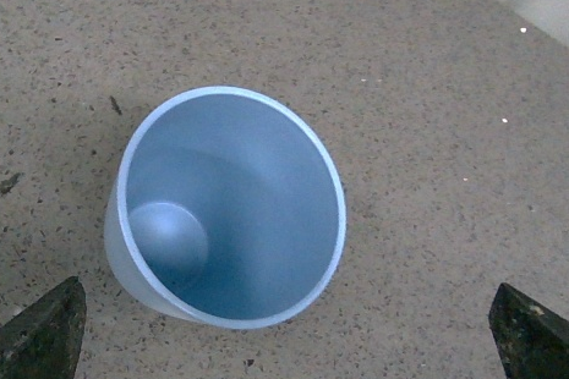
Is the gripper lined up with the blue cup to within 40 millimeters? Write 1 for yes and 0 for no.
0

